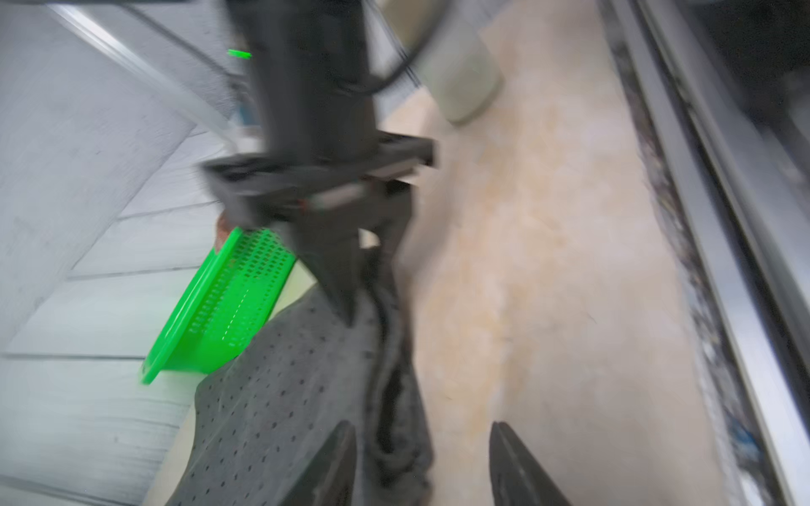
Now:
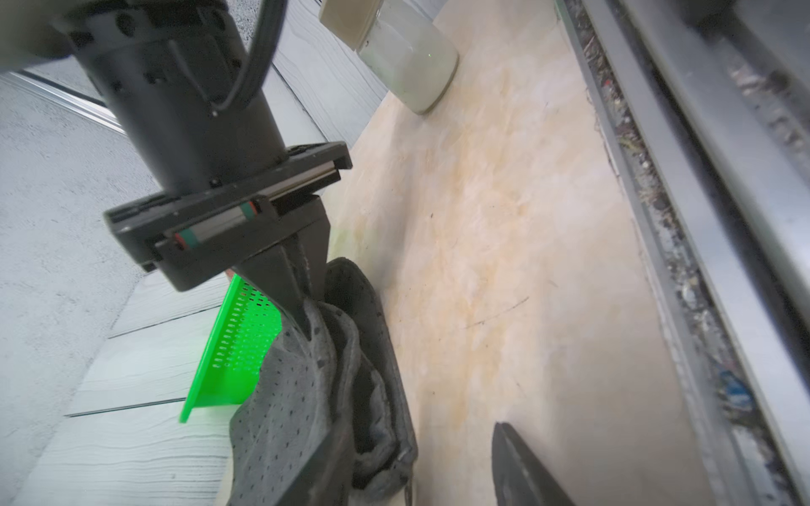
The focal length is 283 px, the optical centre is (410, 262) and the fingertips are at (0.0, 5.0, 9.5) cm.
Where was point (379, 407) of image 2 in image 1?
[405, 411]
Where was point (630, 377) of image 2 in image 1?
[663, 414]
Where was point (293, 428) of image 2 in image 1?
[285, 409]
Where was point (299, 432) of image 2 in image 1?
[293, 415]
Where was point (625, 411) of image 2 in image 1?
[656, 445]
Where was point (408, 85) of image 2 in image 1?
[450, 94]
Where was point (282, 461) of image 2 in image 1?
[266, 441]
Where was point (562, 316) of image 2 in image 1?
[597, 348]
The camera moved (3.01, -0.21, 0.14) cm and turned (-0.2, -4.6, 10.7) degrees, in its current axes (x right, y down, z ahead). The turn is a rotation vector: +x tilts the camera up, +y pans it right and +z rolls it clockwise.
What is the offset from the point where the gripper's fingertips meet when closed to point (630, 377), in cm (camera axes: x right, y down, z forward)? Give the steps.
Same point in image 1: (663, 414)
Lens distortion: small
Without the rotation = (663, 414) rotated by (0.2, 4.6, -10.7) degrees = (733, 370)
Parallax in x = 733 - 630 = 103 px
Pixels from centre = 733 - 410 = 323 px
Depth = (focal length * move right - pixels from centre * move ahead) / parallax = (283 * 3.01 - 323 * 0.14) / 103 = (851.83 - 45.22) / 103 = 806.61 / 103 = 7.8 cm
Right of the camera: about 6.1 cm
Down from the camera: about 2.9 cm
From the fingertips = (right, down, depth) - fingertips = (6.1, 2.9, 7.8) - (0.0, 5.0, 9.5) = (6.1, -2.1, -1.7) cm
Would the fingertips close on that exact spot? no
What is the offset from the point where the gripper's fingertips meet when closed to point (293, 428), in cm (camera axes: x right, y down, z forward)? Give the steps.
Same point in image 1: (285, 409)
Lens distortion: small
Without the rotation = (285, 409) rotated by (0.2, 4.6, -10.7) degrees = (339, 422)
Parallax in x = 339 - 293 = 46 px
Pixels from centre = 339 - 410 = -71 px
Depth = (focal length * move right - pixels from centre * move ahead) / parallax = (283 * 3.01 - (-71) * 0.14) / 46 = (851.83 - (-9.94)) / 46 = 861.77 / 46 = 18.7 cm
Right of the camera: about -7.8 cm
Down from the camera: about 10.2 cm
From the fingertips = (right, down, depth) - fingertips = (-7.8, 10.2, 18.7) - (0.0, 5.0, 9.5) = (-7.8, 5.2, 9.2) cm
Would the fingertips close on that exact spot? no
